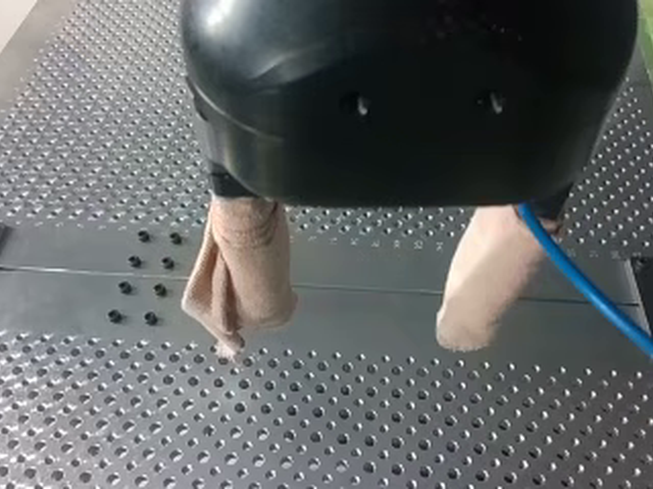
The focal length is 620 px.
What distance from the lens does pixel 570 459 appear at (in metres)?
0.44

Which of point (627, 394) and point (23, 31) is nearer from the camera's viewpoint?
point (627, 394)

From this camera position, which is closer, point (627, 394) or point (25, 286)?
point (627, 394)

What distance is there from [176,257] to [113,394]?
13.9cm

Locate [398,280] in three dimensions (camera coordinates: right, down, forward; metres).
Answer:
(0.065, 0.032, 0.549)

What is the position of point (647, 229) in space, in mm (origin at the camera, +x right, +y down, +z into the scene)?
(305, -14, 587)

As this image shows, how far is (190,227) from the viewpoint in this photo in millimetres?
593

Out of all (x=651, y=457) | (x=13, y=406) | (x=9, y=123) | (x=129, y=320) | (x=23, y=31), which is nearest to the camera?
(x=651, y=457)

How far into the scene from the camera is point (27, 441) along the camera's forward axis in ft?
1.49

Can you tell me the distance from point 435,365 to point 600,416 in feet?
0.42

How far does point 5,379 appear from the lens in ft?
1.60

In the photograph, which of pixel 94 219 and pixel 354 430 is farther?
pixel 94 219

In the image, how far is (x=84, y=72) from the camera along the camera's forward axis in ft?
2.48

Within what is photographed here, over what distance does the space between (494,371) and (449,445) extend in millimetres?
74

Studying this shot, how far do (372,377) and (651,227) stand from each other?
1.038 ft

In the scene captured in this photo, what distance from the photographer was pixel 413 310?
527mm

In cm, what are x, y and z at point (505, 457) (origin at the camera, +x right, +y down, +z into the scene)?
(13.0, 15.5, 44.5)

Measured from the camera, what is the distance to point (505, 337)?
511 mm

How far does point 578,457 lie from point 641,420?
62 millimetres

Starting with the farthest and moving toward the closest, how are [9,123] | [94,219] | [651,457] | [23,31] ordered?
[23,31], [9,123], [94,219], [651,457]

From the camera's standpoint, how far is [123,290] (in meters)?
0.54

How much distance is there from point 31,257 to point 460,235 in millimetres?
394

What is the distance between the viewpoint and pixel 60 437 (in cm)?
46.1
